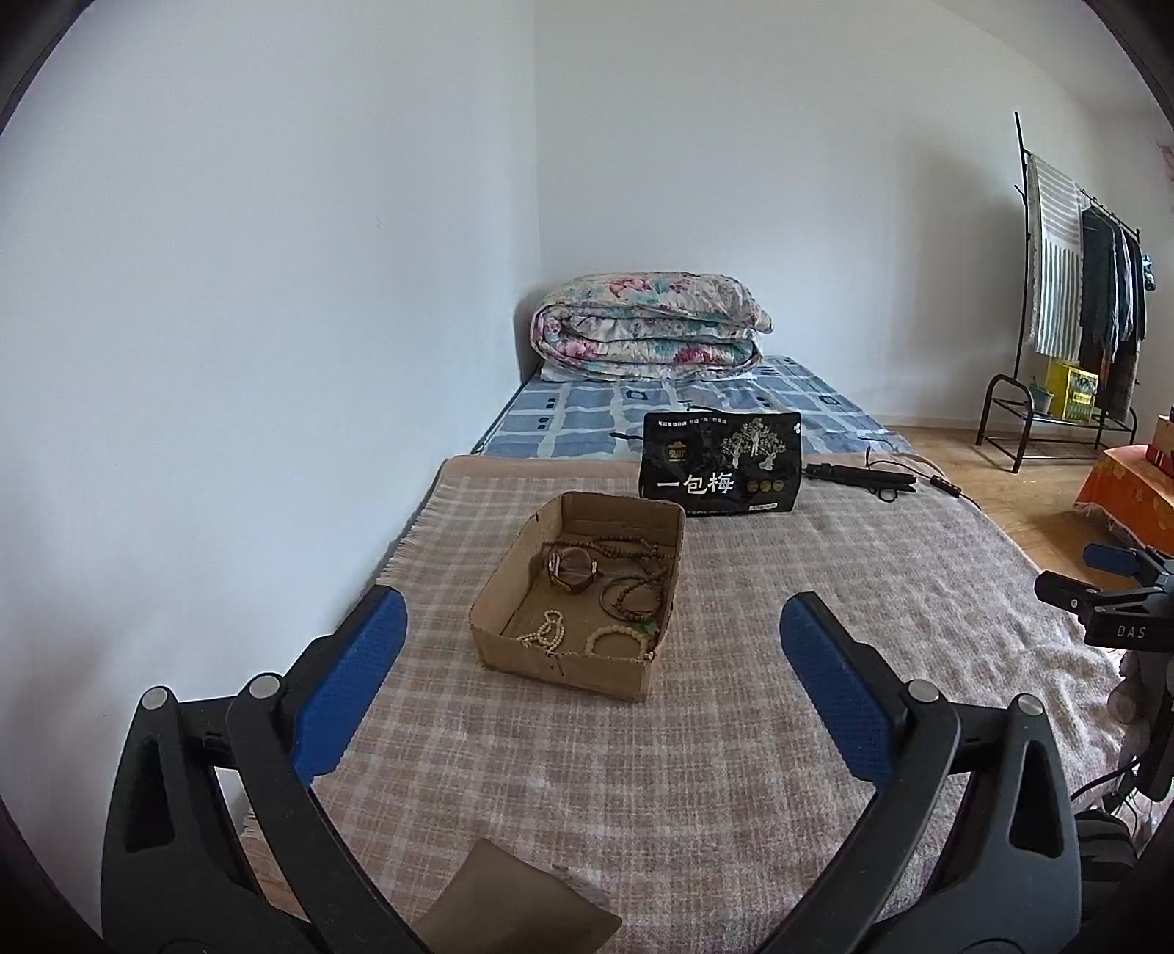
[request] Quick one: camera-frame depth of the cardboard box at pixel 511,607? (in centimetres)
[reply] 45.4 cm
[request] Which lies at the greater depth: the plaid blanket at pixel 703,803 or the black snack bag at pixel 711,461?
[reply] The black snack bag
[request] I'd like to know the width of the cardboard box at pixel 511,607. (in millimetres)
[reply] 187 mm
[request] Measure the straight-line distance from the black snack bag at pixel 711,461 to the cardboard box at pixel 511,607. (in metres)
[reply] 0.332 m
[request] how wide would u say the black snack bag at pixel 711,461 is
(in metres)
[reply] 0.144 m
